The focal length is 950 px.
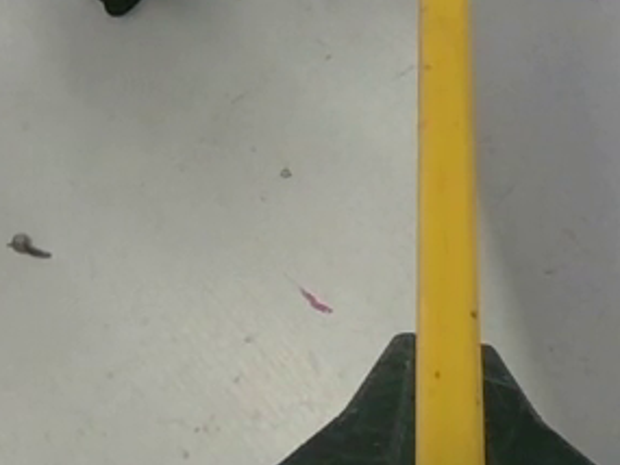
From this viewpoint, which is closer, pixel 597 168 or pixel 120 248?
pixel 597 168

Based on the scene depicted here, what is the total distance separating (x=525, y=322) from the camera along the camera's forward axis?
34.8 centimetres

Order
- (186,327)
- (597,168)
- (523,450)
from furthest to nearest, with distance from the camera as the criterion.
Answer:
(186,327), (597,168), (523,450)

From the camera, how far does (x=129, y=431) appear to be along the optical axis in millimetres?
411

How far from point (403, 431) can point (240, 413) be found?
0.295 metres

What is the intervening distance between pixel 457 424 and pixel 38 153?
406 mm

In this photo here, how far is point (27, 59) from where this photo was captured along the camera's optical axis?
473mm

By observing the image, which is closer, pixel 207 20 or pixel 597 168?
pixel 597 168

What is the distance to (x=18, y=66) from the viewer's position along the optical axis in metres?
0.475

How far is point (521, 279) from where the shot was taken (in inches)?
13.87

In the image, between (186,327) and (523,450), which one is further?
(186,327)

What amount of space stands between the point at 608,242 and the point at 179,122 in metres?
0.196

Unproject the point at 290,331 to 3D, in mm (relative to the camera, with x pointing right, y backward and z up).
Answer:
(-6, -389, -40)

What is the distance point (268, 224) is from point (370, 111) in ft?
0.208

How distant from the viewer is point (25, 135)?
465 mm

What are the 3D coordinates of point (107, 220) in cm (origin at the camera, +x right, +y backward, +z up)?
(-8.7, -43.6, 0.5)

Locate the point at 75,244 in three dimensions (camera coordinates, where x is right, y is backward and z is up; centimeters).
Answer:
(-10.2, -44.1, -0.5)

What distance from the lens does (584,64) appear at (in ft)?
1.173

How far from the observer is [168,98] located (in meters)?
0.436

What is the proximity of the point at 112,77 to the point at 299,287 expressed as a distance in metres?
0.140

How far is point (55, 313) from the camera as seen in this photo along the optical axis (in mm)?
438

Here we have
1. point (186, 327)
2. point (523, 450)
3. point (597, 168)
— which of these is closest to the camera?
point (523, 450)

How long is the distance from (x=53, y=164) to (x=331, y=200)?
0.141m
